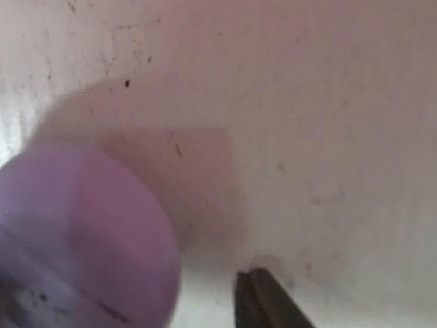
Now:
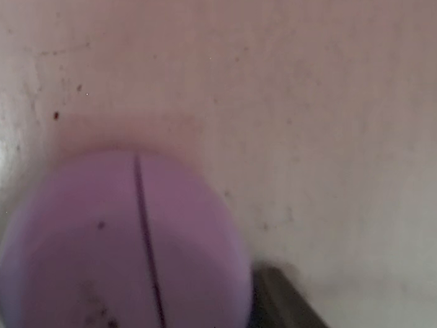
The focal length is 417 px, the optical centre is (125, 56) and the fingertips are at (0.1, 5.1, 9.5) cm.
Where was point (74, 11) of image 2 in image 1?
out of view
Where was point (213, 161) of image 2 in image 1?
[270, 134]
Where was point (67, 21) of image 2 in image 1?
out of view
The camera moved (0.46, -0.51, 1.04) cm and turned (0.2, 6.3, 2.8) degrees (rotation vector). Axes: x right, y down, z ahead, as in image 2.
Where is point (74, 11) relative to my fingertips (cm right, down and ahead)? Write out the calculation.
Match in image 1: out of view, so can't triangulate
Depth ≈ 8.6 cm
Right of the camera = (x - centre x) · depth / focal length = (74 - 125) · 8.6 / 417 = -1.1 cm
Down from the camera = (y - centre y) · depth / focal length = (11 - 56) · 8.6 / 417 = -0.9 cm
From the fingertips = (right, down, depth) - fingertips = (-1.1, -0.9, 8.6) - (0.1, 5.1, 9.5) = (-1.2, -6.0, -0.9) cm
Between the fingers? no
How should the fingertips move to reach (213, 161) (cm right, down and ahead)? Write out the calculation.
Match in image 1: (270, 134)
Lens distortion: small
Corrected for the turn = (270, 134) rotated by (-0.2, -6.3, -2.8) degrees = (224, 127)
Shift in y = 127 - 161 = -34 px
Pixels from centre = 127 - 56 = 71 px
Depth = (focal length · move down - pixels from centre · move ahead) / shift = (417 · (-0.51) - 71 · 1.04) / (-34) = (-212.67 - 73.84) / (-34) = -286.51 / (-34) = 8.4 cm
Right of the camera = (x - centre x) · depth / focal length = (213 - 125) · 8.4 / 417 = 1.8 cm
Down from the camera = (y - centre y) · depth / focal length = (161 - 56) · 8.4 / 417 = 2.1 cm
From the fingertips = (right, down, depth) - fingertips = (1.8, 2.1, 8.4) - (0.1, 5.1, 9.5) = (1.7, -3.0, -1.1) cm
Between the fingers? no
